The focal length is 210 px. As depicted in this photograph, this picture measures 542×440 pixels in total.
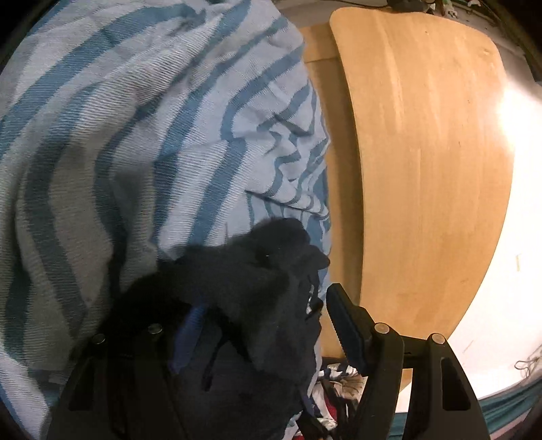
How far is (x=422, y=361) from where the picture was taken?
0.054 meters

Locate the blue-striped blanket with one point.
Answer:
[135, 135]

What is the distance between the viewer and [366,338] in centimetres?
6.9

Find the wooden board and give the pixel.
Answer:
[423,169]

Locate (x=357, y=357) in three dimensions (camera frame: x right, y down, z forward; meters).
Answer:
(0.037, 0.053, 0.067)

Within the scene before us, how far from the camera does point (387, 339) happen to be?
63 mm

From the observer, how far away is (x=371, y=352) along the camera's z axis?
6.4cm

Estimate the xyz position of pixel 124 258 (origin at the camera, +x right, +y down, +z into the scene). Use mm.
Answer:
(-72, 15, 86)

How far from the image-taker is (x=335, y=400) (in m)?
0.570

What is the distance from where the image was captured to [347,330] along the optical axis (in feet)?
0.270

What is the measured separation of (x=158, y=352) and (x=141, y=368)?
1.1 centimetres

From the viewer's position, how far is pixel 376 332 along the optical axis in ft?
0.228

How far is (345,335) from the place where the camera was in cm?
8.3
